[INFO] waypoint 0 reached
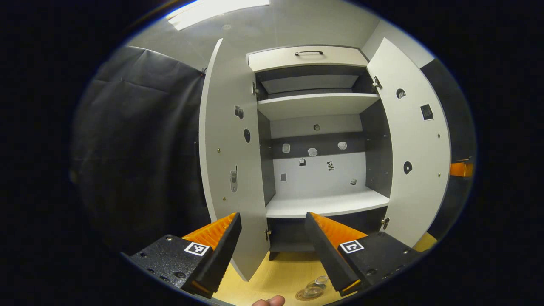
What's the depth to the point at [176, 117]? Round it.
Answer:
0.59 m.
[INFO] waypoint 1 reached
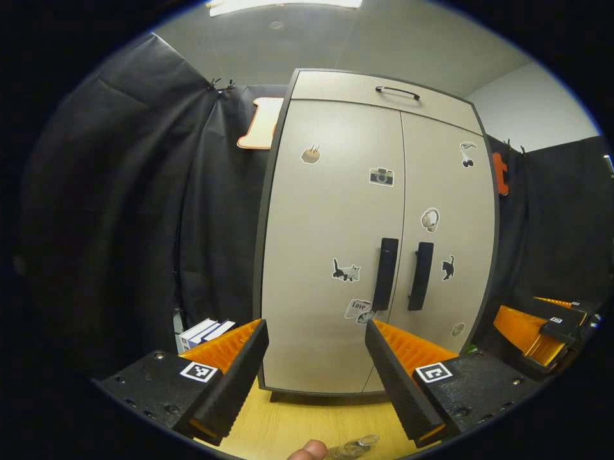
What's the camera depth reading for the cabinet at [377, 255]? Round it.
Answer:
0.35 m.
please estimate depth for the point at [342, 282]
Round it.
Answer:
0.35 m.
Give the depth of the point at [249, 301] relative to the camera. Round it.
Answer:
0.74 m.
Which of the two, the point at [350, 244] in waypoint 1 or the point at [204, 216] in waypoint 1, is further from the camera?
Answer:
The point at [204, 216] in waypoint 1.
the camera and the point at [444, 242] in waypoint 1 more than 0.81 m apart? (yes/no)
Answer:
No.
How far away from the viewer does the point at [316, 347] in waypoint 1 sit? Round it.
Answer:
0.35 m.
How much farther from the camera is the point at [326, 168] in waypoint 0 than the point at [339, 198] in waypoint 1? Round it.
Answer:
0.27 m.
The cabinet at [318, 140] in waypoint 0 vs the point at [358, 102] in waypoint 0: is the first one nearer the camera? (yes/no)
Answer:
No.
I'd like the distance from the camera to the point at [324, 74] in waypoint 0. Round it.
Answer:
0.45 m.
